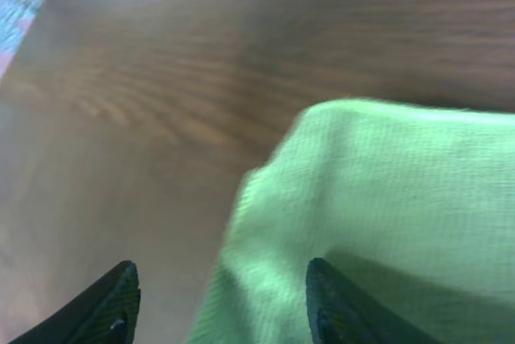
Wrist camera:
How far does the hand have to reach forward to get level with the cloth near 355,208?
3.8 cm ahead.
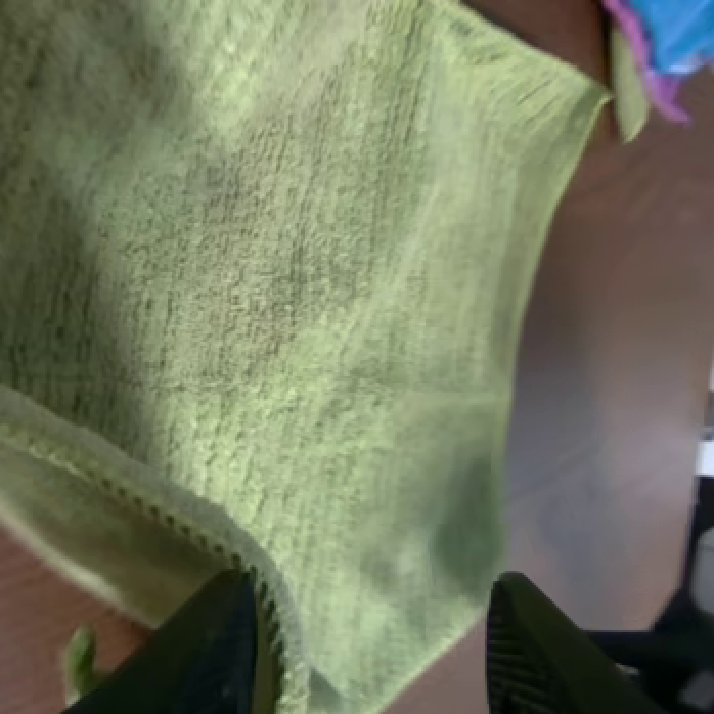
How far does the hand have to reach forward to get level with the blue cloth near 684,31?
35.6 cm ahead.
